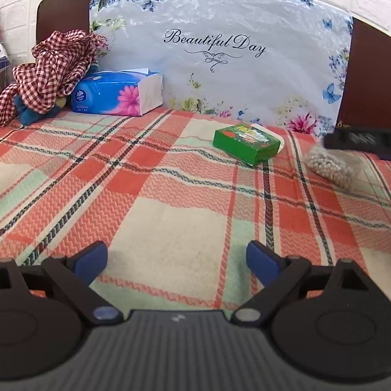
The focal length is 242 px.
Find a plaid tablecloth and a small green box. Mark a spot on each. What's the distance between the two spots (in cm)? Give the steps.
Plaid tablecloth: pixel (150, 179), depth ≈ 21.9 cm
Small green box: pixel (246, 144), depth ≈ 24.9 cm
Difference across the image ≈ 10.6 cm
Depth difference = 24.9 − 21.9 = 3.0 cm
Straight-line distance = √(difference across the image² + depth difference²) = √(10.6² + 3.0²) = 11.0 cm
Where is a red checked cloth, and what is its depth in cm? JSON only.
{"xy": [54, 72], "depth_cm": 29.6}
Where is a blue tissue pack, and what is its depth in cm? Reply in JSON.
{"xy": [117, 93], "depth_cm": 33.7}
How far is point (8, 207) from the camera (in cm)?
17.0
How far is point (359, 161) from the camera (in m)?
0.254
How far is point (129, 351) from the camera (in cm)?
4.7
